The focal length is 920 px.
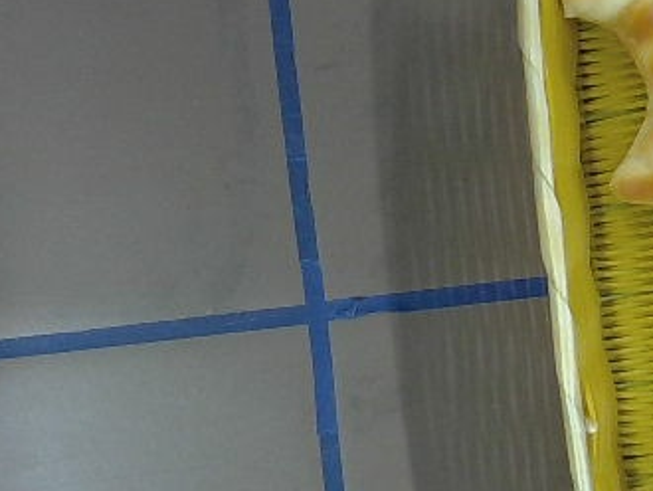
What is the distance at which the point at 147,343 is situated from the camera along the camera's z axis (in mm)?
455

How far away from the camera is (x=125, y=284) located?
0.455 metres

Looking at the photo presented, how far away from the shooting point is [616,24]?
0.425 m

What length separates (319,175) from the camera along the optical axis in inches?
17.94

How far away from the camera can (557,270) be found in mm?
388

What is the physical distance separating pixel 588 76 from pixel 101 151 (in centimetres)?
23.7

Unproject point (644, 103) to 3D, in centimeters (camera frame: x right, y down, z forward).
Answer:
(15.0, -6.6, 44.9)

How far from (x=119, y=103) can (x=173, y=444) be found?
0.171 m

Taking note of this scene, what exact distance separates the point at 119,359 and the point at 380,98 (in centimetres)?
18.2

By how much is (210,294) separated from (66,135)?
10.4cm

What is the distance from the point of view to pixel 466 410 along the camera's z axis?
457 millimetres

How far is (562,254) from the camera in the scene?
387 mm

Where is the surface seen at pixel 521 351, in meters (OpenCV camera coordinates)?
(0.097, 0.053, 0.457)

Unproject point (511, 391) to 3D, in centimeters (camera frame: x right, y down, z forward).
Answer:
(9.2, 7.3, 45.7)

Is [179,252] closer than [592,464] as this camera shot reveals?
No

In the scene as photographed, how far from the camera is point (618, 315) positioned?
45.0 centimetres

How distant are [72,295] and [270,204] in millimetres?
109

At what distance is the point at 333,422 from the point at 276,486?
0.044 meters

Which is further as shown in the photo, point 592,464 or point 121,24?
point 121,24

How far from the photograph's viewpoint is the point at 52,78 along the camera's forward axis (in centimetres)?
45.4
